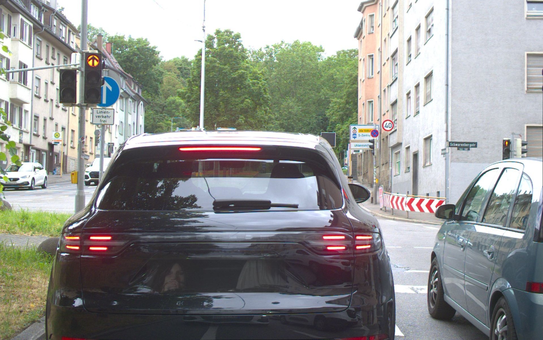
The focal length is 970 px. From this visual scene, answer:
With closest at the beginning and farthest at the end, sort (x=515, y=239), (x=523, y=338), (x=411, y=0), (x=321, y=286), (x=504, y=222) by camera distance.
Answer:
(x=321, y=286), (x=523, y=338), (x=515, y=239), (x=504, y=222), (x=411, y=0)

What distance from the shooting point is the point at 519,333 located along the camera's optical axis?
6.39m

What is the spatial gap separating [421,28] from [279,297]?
43209 mm

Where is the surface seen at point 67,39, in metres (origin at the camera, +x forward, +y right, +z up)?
(78.45, -16.40, 10.22)

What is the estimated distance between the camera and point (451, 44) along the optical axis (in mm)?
38276

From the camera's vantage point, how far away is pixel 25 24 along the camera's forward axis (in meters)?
66.9

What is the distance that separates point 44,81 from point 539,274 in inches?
2797

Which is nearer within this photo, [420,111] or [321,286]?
[321,286]

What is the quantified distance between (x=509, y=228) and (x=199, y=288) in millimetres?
3904

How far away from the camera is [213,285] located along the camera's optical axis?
16.1ft

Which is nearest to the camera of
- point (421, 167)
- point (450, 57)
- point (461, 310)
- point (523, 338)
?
point (523, 338)

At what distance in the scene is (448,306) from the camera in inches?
358

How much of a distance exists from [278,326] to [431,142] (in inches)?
1535

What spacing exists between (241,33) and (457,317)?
183ft

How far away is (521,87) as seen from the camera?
3603 centimetres

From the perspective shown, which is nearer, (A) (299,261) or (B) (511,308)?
(A) (299,261)

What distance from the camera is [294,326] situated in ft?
16.1

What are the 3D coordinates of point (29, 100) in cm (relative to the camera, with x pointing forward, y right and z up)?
(6872, -1704, 468)

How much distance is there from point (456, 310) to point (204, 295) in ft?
15.6

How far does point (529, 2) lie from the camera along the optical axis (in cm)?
3615

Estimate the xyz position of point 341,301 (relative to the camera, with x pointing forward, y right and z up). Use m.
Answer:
(5.04, 0.37, -0.70)

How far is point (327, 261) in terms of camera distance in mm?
4962
